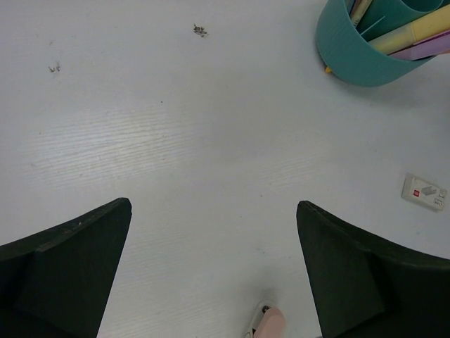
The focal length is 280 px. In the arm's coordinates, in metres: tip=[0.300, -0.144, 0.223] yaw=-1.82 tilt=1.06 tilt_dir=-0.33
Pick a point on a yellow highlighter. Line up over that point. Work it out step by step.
Yellow highlighter: at (434, 22)
Going straight down, the gripper lands at: (193, 213)
Error right in the picture: about 0.242 m
Error up in the picture: about 0.198 m
Picture right, in the arm's axes = (cos(yaw), sin(yaw)) = (cos(-1.82), sin(-1.82)) = (-0.247, -0.969)
Picture up, in the arm's axes = (-sin(yaw), cos(yaw)) = (0.969, -0.247)
Move = error right * picture right + error up * picture up = 0.242 * (-0.247, -0.969) + 0.198 * (0.969, -0.247) = (0.132, -0.283) m
Goal = tip + move = (0.300, -0.144) + (0.132, -0.283) = (0.432, -0.427) m
Length of the move = sqrt(0.132^2 + (-0.283)^2) = 0.312 m
Lined up before the move (within 0.02 m)? 0.312 >= 0.02, so no
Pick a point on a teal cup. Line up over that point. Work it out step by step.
Teal cup: at (352, 59)
Going straight down, the gripper lands at: (193, 213)
Error right in the picture: about 0.187 m
Error up in the picture: about 0.189 m
Picture right, in the arm's axes = (cos(yaw), sin(yaw)) = (cos(-1.82), sin(-1.82)) = (-0.247, -0.969)
Picture up, in the arm's axes = (-sin(yaw), cos(yaw)) = (0.969, -0.247)
Move = error right * picture right + error up * picture up = 0.187 * (-0.247, -0.969) + 0.189 * (0.969, -0.247) = (0.137, -0.228) m
Goal = tip + move = (0.300, -0.144) + (0.137, -0.228) = (0.437, -0.372) m
Length of the move = sqrt(0.137^2 + (-0.228)^2) = 0.266 m
Lined up before the move (within 0.02 m)? 0.266 >= 0.02, so no
